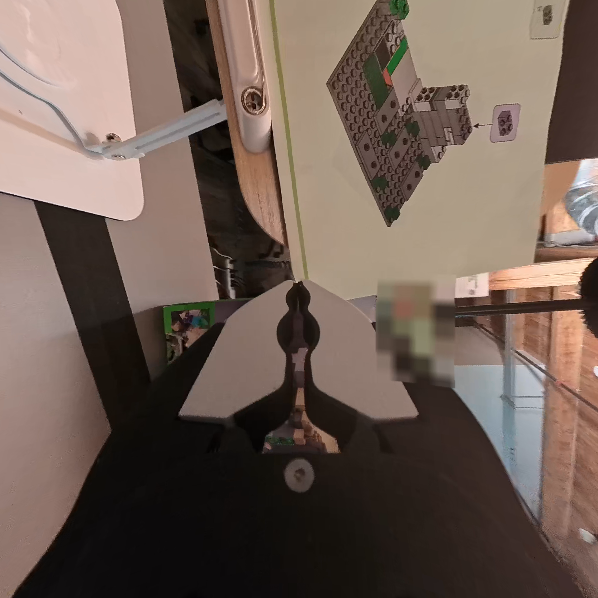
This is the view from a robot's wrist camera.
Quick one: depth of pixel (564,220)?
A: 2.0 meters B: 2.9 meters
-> B
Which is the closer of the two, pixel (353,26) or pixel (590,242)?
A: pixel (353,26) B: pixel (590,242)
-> A
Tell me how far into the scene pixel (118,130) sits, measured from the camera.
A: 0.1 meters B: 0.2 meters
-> B
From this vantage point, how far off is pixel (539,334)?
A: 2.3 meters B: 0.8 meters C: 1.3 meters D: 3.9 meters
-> D
